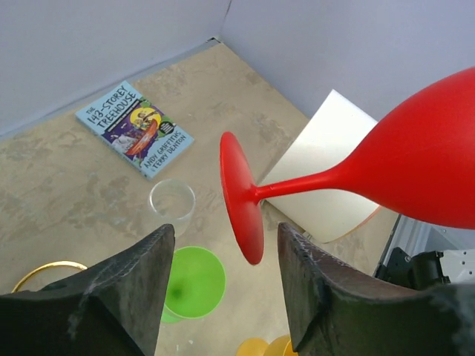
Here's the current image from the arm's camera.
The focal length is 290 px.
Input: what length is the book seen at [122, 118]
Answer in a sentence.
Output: It comes to about 20 cm.
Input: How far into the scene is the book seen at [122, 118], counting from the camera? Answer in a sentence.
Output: That's 58 cm.
